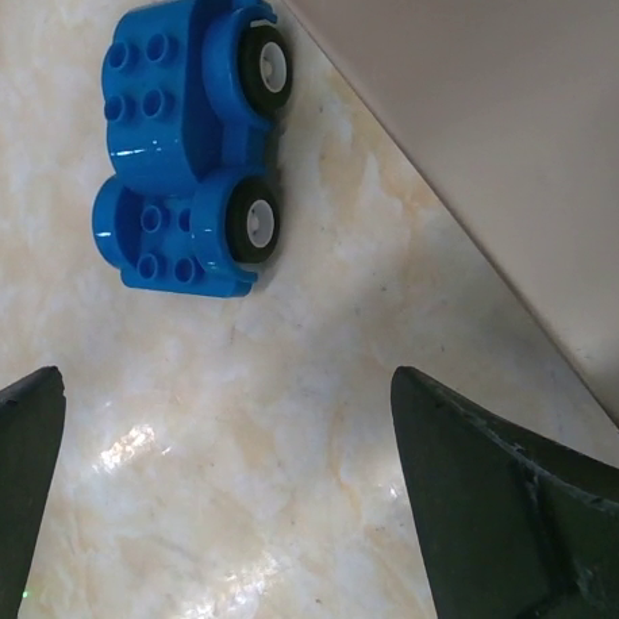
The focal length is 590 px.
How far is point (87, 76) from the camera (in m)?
0.247
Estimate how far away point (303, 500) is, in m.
0.188
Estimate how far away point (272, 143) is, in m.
0.194
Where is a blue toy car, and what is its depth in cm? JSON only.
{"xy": [197, 58], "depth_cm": 16.9}
